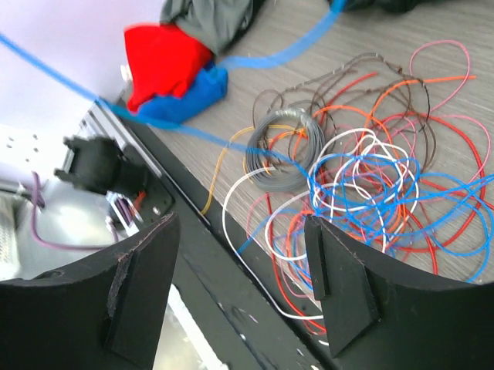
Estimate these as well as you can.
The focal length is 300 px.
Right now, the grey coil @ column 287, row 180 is 252 mm from the gripper tips.
